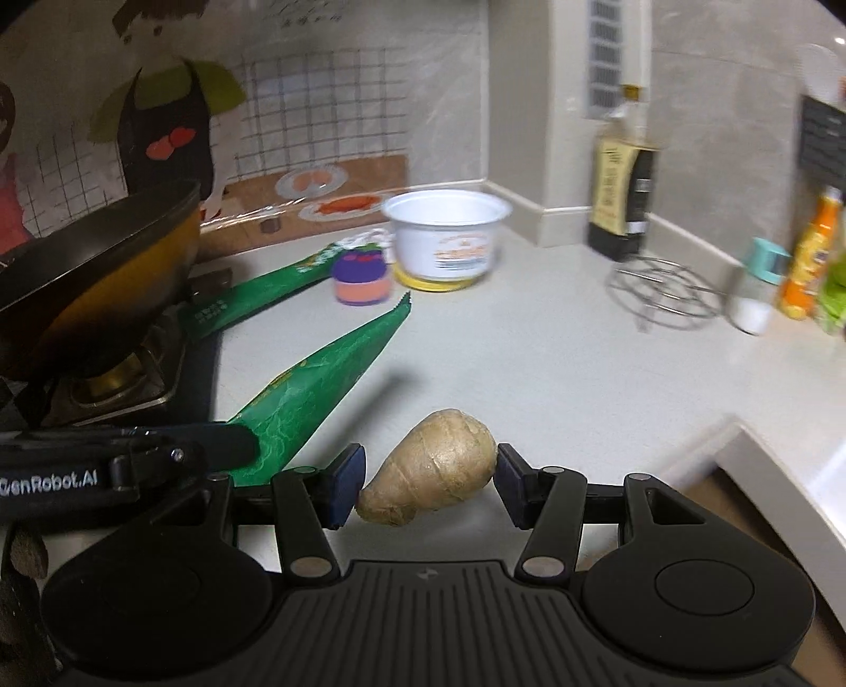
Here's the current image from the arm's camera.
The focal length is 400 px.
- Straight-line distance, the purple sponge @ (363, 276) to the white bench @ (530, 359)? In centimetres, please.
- roughly 21 cm
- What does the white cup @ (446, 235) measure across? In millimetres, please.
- roughly 120 mm
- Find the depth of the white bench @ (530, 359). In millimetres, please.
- roughly 365 mm
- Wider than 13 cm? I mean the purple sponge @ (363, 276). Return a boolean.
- false
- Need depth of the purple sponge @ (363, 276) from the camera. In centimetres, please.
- roughly 44 cm
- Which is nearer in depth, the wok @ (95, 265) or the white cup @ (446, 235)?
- the wok
